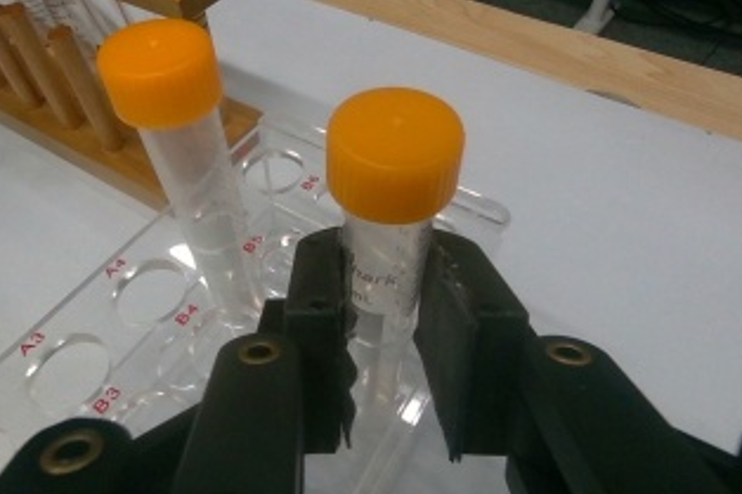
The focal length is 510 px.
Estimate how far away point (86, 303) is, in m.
0.12
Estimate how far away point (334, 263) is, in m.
0.09
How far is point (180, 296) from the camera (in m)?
0.12
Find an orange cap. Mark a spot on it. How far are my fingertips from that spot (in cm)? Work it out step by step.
Where the fingertips would meet: at (372, 284), depth ≈ 11.2 cm
Orange cap: at (393, 133), depth ≈ 6.9 cm
Ahead = object depth − fingertip depth = 6.9 − 11.2 = -4.3 cm
Right of the fingertips ≈ -0.1 cm
Down from the fingertips ≈ -2.4 cm
Distance = √(ahead² + right² + down²) = √((-4.3)² + (-0.1)² + (-2.4)²) = 4.9 cm
